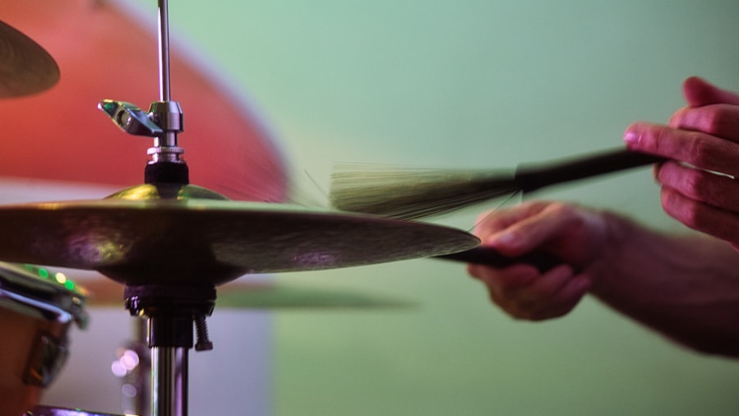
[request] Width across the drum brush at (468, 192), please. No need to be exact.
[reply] 0.07 meters
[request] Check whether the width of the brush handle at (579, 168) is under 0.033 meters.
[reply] Yes
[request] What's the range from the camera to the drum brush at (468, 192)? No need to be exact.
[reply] 1.06 meters
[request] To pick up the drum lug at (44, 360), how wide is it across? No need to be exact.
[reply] 0.03 meters
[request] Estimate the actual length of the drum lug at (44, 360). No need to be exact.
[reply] 0.04 meters
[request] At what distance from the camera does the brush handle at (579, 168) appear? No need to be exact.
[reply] 1.01 meters
